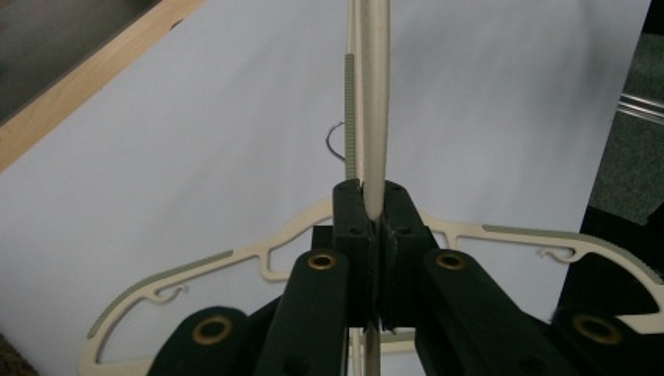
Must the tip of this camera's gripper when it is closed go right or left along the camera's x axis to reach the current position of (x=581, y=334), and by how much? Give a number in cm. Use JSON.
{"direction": "right", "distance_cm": 3.3}

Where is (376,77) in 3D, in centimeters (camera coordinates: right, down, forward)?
(1.0, -2.5, 7.7)

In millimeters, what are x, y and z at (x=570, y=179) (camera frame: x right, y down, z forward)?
(201, -7, 284)

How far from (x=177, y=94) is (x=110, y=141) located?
0.279ft

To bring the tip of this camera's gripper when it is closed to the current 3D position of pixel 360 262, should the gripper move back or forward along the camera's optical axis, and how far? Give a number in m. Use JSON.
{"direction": "back", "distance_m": 0.032}

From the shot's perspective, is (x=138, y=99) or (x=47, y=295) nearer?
(x=47, y=295)

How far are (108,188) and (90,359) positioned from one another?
0.151 meters

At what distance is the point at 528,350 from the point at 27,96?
1770mm

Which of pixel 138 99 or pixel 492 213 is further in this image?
pixel 138 99

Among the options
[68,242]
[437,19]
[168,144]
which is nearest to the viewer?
[68,242]

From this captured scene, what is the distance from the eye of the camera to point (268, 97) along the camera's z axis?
1.188 ft

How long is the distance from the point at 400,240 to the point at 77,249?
0.323m

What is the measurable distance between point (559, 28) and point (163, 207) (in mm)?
451

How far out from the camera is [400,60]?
37.1 cm

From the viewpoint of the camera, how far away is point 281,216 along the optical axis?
29.2 cm

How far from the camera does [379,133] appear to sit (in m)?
0.082

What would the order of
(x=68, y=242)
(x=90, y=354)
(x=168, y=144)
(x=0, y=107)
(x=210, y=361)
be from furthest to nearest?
(x=0, y=107), (x=168, y=144), (x=68, y=242), (x=90, y=354), (x=210, y=361)

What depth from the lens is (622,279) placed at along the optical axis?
24.3 cm

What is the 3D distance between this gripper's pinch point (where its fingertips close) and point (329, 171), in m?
0.199

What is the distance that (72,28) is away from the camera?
148.7 centimetres

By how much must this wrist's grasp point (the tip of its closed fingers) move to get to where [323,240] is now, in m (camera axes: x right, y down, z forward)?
(-0.012, 0.007, -0.023)

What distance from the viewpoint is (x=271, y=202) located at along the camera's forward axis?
30.0cm

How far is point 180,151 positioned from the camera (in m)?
0.338

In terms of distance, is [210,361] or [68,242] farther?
[68,242]

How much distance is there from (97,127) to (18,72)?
1.490 metres

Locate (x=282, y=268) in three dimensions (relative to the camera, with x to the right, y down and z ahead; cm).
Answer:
(-3.9, 6.4, 27.0)

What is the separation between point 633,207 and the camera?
34.29 inches
